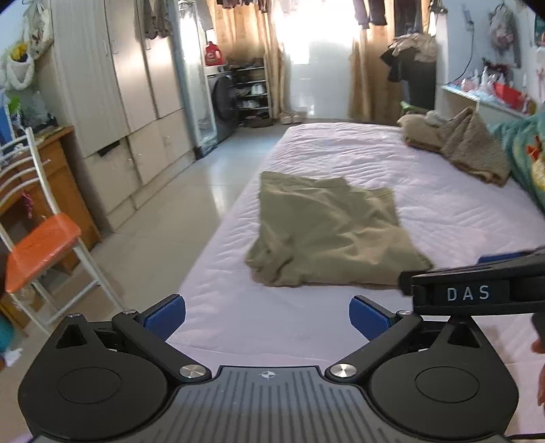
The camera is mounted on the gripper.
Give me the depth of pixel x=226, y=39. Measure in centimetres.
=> The camera is 259.5 centimetres from pixel x=226, y=39.
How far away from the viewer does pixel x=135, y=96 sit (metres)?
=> I'd say 1.381 metres.
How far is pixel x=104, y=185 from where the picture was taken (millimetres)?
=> It's roughly 1303 millimetres from the lens.
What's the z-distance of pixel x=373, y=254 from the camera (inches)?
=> Roughly 12.1 inches from the viewpoint.
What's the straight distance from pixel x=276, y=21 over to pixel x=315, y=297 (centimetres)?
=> Roughly 355.2 centimetres.
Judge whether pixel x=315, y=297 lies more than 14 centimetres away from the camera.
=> Yes.
